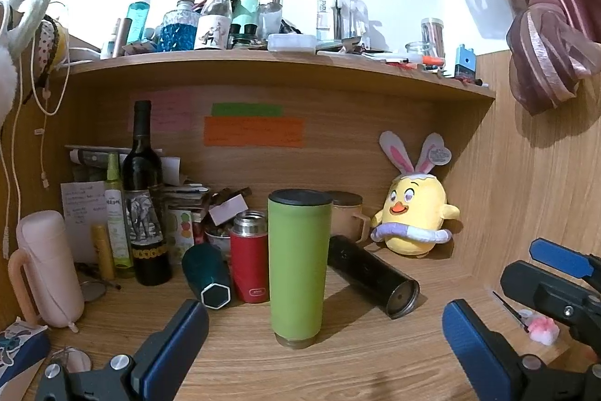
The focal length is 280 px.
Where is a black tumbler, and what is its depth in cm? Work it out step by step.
Position in the image: (381, 282)
Opposite edges: (361, 290), (381, 259)
Size in the image = sqrt((381 - 361)**2 + (290 - 259)**2) = 37 px
Physical size ~ 5.5 cm
Distance from the camera = focal length * physical size / size in the image = 280 * 5.5 / 37 = 41.6 cm
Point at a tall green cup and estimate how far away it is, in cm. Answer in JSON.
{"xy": [299, 216], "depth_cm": 26.1}
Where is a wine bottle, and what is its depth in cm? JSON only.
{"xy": [141, 168], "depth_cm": 34.9}
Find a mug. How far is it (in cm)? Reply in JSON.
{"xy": [350, 224], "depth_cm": 56.5}
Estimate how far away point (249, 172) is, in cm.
57.7
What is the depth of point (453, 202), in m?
0.58
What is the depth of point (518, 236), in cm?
40.4
